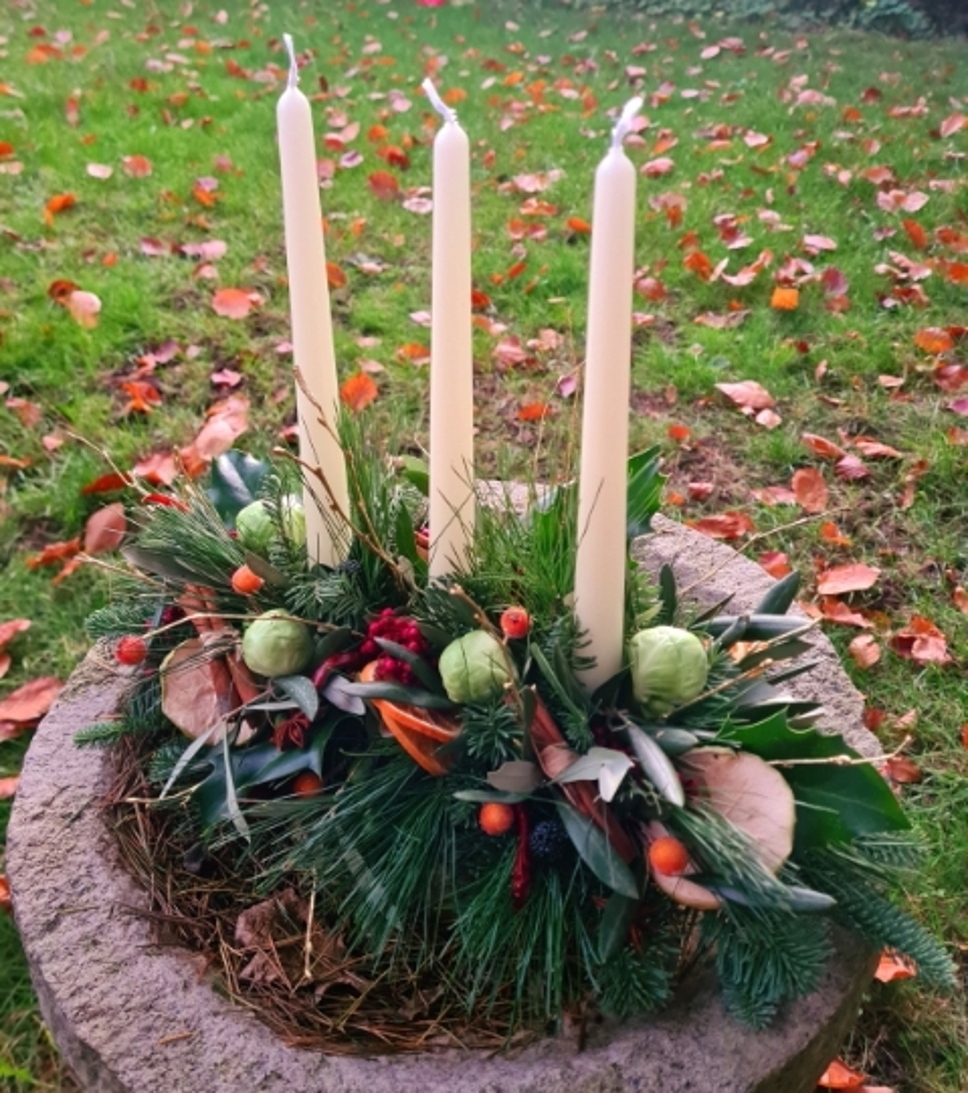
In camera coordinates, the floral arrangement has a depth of 72.5 centimetres.
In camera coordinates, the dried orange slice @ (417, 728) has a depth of 70.9 centimetres.
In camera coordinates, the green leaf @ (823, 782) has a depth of 69.6 centimetres.
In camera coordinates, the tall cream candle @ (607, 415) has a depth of 63.6 centimetres.
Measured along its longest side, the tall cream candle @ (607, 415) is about 24.2 centimetres.
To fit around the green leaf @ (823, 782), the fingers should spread 5.2 centimetres.
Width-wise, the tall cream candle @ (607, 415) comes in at 1.8 centimetres.
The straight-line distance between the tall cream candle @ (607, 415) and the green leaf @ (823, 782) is 19.7 centimetres.
